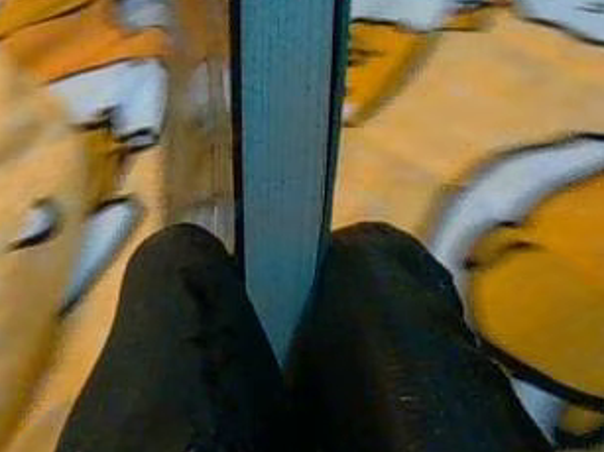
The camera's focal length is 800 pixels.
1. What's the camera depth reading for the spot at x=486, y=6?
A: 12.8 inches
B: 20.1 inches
B: 20.1 inches
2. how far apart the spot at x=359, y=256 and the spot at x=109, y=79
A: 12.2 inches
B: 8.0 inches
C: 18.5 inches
C: 18.5 inches
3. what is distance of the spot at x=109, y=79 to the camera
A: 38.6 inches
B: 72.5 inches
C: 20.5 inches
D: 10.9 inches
C: 20.5 inches
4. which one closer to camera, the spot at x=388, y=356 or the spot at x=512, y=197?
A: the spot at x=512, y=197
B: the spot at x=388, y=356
B: the spot at x=388, y=356
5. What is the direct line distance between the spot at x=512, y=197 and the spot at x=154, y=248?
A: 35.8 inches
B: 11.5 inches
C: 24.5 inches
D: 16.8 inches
B: 11.5 inches
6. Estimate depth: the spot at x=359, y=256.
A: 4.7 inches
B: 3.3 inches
B: 3.3 inches
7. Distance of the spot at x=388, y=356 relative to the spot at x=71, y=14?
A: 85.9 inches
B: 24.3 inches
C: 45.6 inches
B: 24.3 inches
